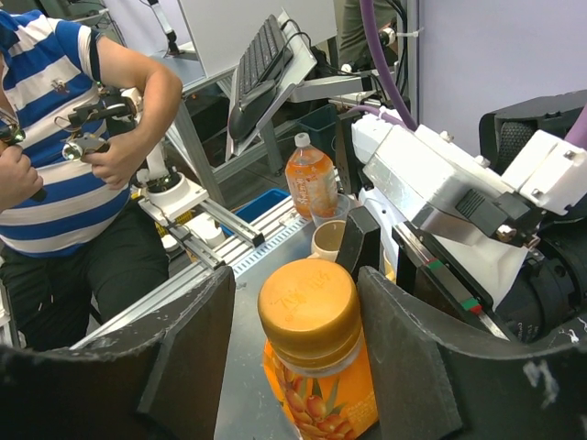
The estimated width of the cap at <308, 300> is 3.6 cm.
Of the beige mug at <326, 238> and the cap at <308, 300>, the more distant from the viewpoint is the beige mug.
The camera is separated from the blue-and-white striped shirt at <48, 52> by 76.7 cm.
